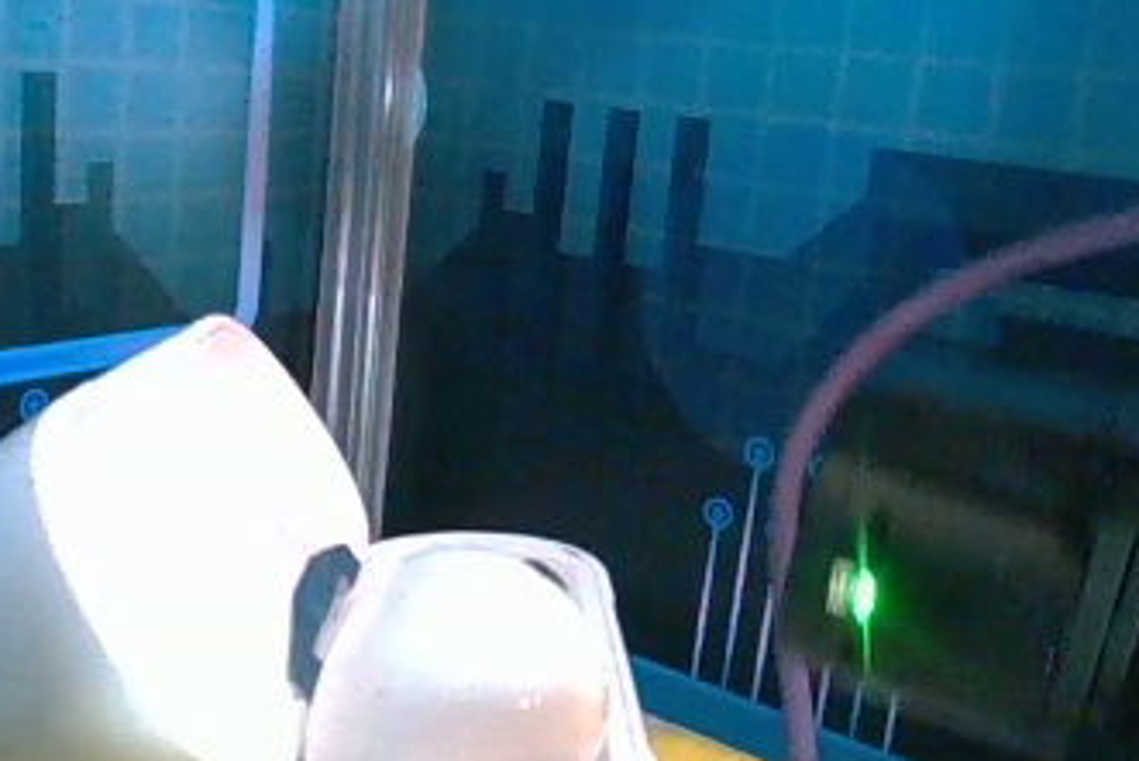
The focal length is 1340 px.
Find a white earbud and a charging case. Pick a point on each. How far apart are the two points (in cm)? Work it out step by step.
White earbud: at (455, 717), depth ≈ 6.5 cm
Charging case: at (111, 573), depth ≈ 6.0 cm
Offset across the image ≈ 1.7 cm
Depth offset = 6.5 - 6.0 = 0.5 cm
Total distance = √(offset across the image² + depth offset²) = √(1.7² + 0.5²) = 1.8 cm
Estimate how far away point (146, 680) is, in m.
0.057
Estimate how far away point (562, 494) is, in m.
0.789
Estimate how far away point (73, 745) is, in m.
0.058
